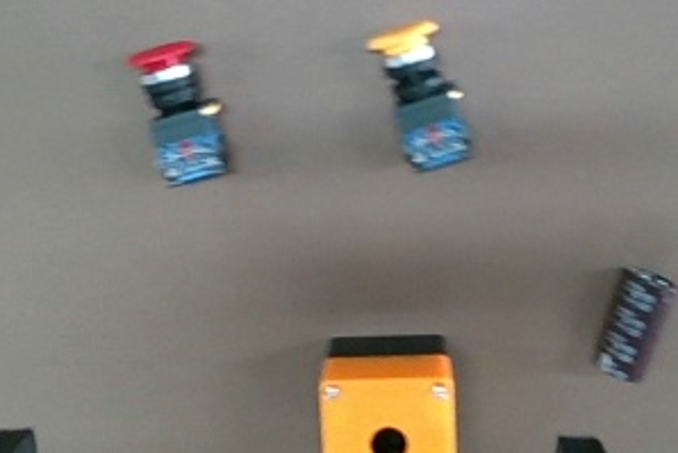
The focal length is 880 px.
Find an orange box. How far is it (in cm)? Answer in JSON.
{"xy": [390, 390], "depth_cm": 48.2}
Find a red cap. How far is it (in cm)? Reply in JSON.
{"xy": [153, 60], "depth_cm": 48.5}
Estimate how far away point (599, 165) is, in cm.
51.8
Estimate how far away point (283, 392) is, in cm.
55.1
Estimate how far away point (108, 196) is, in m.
0.531
